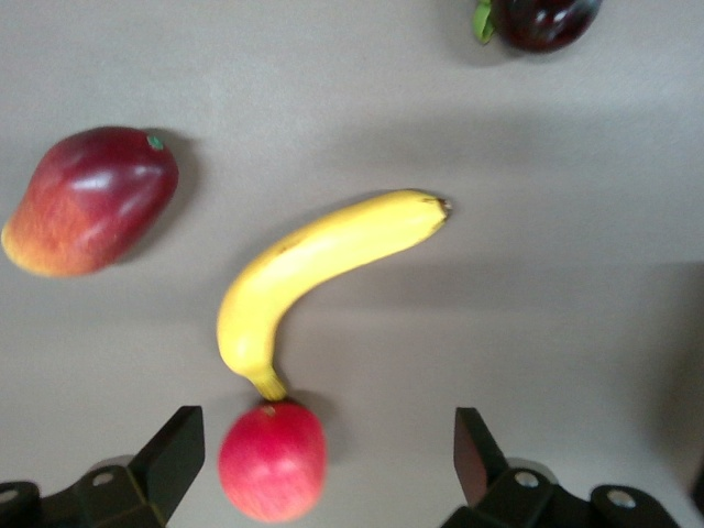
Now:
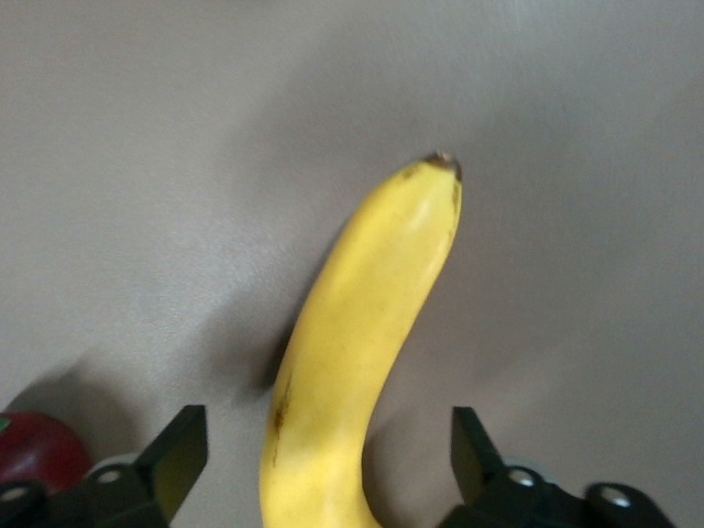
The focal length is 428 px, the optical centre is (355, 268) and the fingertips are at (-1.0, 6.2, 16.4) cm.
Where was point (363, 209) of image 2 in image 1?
[392, 196]
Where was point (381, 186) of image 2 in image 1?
[408, 193]
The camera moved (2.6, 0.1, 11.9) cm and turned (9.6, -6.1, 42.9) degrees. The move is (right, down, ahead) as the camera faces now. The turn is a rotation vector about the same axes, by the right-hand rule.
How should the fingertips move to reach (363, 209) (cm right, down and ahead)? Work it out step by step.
Same point in image 1: (392, 196)
Lens distortion: small
Corrected for the turn = (392, 196) rotated by (-9.6, 6.1, -42.9) degrees = (400, 240)
Parallax in x = 400 - 363 = 37 px
Pixels from centre = 400 - 355 = 45 px
Depth = (focal length * move right - pixels from centre * move ahead) / parallax = (428 * 2.6 - 45 * 11.9) / 37 = (1112.8 - 535.5) / 37 = 577.3 / 37 = 15.6 cm
Right of the camera = (x - centre x) * depth / focal length = (363 - 355) * 15.6 / 428 = 0.3 cm
Down from the camera = (y - centre y) * depth / focal length = (209 - 268) * 15.6 / 428 = -2.2 cm
Offset = (right, down, depth) - fingertips = (0.3, -2.2, 15.6) - (-1.0, 6.2, 16.4) = (1.3, -8.4, -0.8) cm
Between the fingers? no
